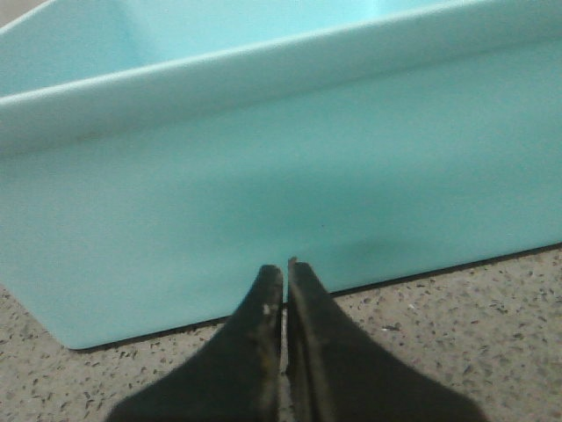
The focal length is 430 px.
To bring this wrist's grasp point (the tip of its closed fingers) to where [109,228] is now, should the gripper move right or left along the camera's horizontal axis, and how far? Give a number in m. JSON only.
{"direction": "left", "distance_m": 0.052}

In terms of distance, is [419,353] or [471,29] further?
[419,353]

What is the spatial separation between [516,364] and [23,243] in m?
0.156

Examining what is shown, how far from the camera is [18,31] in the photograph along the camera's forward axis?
203 millimetres

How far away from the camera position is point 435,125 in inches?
4.98

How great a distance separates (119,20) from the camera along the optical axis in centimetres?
35.2

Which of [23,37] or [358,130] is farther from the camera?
[23,37]

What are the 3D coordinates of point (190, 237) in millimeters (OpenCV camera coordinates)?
(-29, 14, 139)

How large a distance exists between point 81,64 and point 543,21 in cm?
24.1

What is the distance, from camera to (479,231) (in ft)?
0.509

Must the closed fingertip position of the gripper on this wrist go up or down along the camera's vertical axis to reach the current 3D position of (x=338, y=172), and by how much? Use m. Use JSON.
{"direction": "up", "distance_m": 0.039}

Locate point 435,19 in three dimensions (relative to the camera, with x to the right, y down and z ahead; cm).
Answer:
(3.8, -4.2, 10.7)

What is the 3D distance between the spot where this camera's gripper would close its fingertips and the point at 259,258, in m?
0.035

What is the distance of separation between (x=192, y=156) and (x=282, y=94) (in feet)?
0.101

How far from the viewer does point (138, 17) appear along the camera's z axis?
0.371 m

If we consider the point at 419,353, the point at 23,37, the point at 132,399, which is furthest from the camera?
the point at 23,37

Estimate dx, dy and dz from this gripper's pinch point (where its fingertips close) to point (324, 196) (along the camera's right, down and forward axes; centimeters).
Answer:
(1.4, -3.2, 2.0)

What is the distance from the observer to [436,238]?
15.4 centimetres

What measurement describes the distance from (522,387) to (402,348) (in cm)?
3.6

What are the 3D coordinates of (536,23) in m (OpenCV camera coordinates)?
(0.065, -0.043, 0.112)

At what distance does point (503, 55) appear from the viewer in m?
0.116

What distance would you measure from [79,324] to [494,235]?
0.152 meters

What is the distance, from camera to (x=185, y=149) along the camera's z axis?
4.73 inches

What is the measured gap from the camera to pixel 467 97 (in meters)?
0.122

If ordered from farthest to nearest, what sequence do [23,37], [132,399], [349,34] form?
1. [23,37]
2. [349,34]
3. [132,399]

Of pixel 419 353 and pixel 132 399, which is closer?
pixel 132 399

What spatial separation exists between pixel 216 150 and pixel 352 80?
1.64 inches
